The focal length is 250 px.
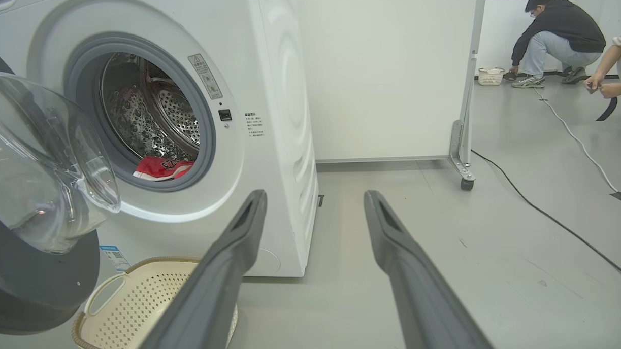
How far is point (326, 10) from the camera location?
893 millimetres

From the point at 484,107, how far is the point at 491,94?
18.63 inches

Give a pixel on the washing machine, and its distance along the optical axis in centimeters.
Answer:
(280,94), 51.5 centimeters

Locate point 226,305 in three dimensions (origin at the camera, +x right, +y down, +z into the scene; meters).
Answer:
(-0.024, 0.037, 0.068)

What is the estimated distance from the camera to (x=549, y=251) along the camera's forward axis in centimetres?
69.2

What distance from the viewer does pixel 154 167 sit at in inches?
24.34

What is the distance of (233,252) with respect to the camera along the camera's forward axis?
80 millimetres

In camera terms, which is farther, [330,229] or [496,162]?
[496,162]

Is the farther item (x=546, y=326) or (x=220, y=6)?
(x=546, y=326)

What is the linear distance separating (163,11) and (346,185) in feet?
2.901

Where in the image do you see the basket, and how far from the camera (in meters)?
[133,301], 0.569 meters

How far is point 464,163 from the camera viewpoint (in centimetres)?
112.2

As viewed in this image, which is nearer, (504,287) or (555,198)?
(504,287)

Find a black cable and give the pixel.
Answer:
(540, 210)

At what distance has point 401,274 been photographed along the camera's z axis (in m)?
0.078

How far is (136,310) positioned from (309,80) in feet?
3.040

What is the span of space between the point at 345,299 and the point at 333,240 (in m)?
0.227

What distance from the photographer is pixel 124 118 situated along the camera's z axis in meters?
0.628

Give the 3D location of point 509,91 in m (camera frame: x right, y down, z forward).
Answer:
(1.795, -0.755, 2.311)

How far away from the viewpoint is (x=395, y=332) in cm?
52.8
